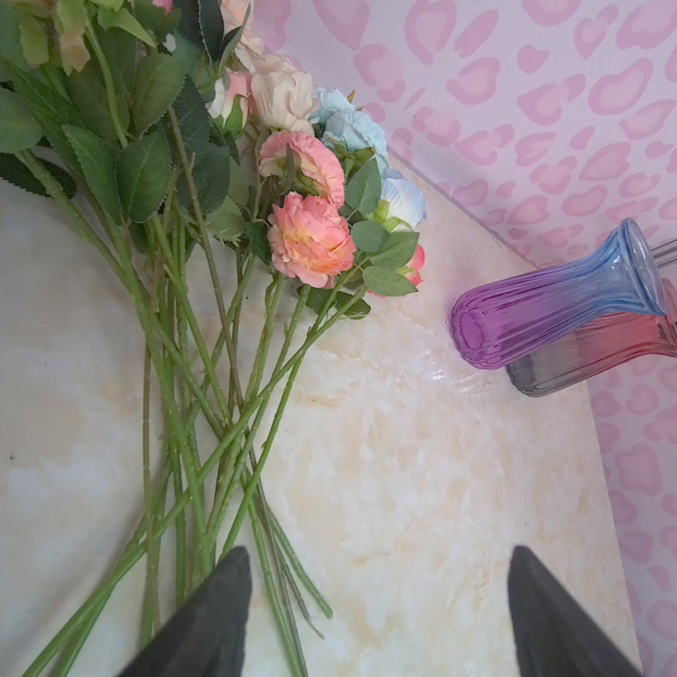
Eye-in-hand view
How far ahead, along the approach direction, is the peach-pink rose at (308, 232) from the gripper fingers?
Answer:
24.3 centimetres
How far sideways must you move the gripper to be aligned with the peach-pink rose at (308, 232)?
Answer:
4.9 centimetres left
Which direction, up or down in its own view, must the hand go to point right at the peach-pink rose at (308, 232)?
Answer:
up
